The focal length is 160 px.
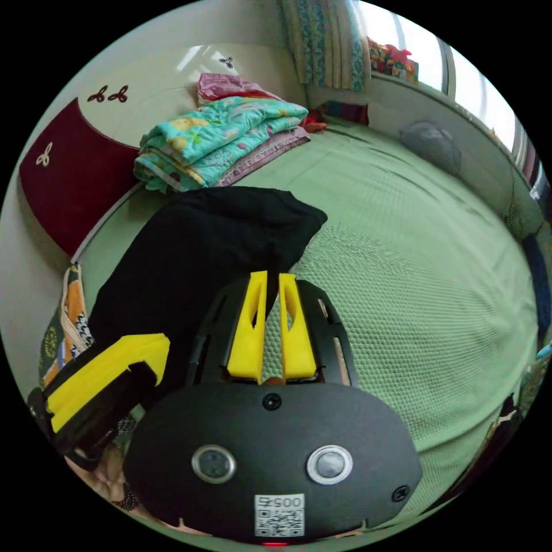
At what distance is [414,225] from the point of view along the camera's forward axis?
0.816ft

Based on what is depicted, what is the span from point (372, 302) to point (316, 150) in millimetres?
529

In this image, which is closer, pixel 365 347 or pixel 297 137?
pixel 365 347

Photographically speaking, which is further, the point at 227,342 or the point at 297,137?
the point at 297,137

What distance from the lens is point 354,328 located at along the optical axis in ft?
0.568

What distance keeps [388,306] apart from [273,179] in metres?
0.364

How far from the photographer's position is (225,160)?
28.4 cm

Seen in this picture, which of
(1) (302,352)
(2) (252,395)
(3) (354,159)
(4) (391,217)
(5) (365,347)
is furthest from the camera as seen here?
(3) (354,159)

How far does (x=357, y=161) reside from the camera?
385 mm

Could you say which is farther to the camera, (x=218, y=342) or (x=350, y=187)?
(x=350, y=187)

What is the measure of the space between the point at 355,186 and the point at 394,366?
0.366 m

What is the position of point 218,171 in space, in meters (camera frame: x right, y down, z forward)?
(-0.126, -0.230, 0.283)

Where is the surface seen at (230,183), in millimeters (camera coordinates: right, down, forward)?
(-116, -238, 344)

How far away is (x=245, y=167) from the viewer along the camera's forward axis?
0.352m

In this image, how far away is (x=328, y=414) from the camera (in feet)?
0.132

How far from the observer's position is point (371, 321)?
0.174m

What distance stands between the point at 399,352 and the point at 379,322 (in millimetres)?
48

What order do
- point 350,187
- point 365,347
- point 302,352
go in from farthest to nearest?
point 350,187 → point 365,347 → point 302,352

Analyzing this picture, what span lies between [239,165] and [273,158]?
0.437ft

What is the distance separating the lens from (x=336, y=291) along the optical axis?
0.198m

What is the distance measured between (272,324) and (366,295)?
0.126m

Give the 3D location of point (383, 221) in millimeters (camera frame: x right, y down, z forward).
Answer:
(202, -111, 255)

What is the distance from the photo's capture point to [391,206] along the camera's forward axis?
0.278 meters
